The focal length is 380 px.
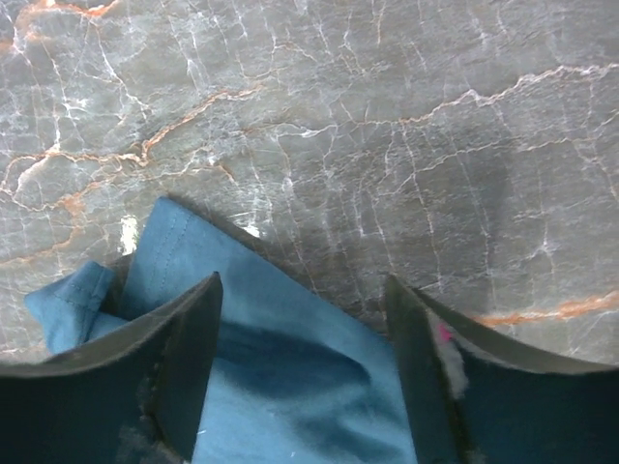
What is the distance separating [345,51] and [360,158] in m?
0.040

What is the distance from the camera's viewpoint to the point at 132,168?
17.1 centimetres

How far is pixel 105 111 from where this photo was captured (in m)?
0.170

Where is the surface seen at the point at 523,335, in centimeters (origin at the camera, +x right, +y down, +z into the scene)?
(8.3, 4.0, 14.4)

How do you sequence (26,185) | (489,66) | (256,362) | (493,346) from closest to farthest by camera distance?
1. (493,346)
2. (489,66)
3. (256,362)
4. (26,185)

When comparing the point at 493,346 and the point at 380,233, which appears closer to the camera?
the point at 493,346

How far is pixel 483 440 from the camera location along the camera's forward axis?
0.068 meters

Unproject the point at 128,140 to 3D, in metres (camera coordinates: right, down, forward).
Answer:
(-0.081, -0.042, 0.170)

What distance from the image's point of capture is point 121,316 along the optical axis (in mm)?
171

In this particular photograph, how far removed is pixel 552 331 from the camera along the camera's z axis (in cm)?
14.1

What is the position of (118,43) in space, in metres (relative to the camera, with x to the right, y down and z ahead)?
(-0.083, -0.083, 0.164)

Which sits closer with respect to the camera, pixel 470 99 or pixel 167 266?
pixel 470 99

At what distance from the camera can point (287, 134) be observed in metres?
0.153

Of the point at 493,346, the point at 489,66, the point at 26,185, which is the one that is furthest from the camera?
the point at 26,185

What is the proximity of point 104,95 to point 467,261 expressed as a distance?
17.1cm

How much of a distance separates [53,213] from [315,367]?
0.147 metres

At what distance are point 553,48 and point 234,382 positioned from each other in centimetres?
16.8

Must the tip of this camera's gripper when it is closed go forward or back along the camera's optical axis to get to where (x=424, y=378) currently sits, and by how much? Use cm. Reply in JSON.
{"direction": "back", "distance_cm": 4.8}

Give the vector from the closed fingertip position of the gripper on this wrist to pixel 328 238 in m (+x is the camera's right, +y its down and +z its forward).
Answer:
(0.010, -0.019, 0.006)

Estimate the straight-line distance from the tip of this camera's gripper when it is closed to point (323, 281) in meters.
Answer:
0.013

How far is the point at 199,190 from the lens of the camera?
0.542ft

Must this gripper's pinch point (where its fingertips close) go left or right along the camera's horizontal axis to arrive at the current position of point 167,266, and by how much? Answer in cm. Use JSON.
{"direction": "left", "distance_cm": 5.9}

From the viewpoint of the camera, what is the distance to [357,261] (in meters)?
0.154

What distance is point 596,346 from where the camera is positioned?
138mm

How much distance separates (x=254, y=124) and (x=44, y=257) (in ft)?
0.429

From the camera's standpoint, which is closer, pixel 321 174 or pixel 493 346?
pixel 493 346

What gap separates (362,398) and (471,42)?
142mm
